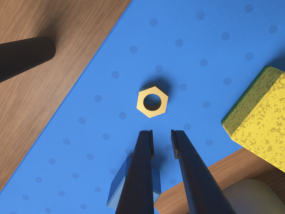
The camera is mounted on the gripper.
Estimate the distance between the camera and the sponge at (268, 119). [m] Roughly is fine. -> ~0.21 metres
The sponge at (268, 119) to the spot at pixel (57, 61), how far? [m] Roughly is fine. -> ~0.86 metres
Find the real distance, not the image one, between the nut at (154, 109) and the spot at pixel (128, 86). [m] Roughly is fine. -> ~0.03 metres
How far is the nut at (154, 109) from where the picture was taken? [m] Roughly is fine. -> ~0.24 metres
How far is the spot at pixel (272, 198) located from the spot at pixel (165, 208)? [m] Roughly is fine. -> ~0.11 metres
what depth is the spot at pixel (236, 5) at
[m] Roughly is fine. -> ~0.21 metres
